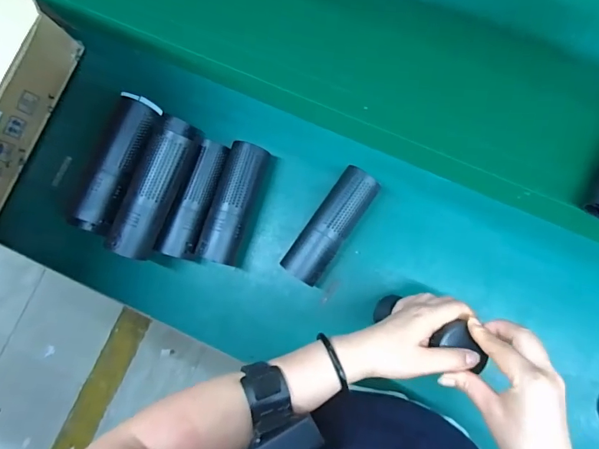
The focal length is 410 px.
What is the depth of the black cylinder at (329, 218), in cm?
54.8
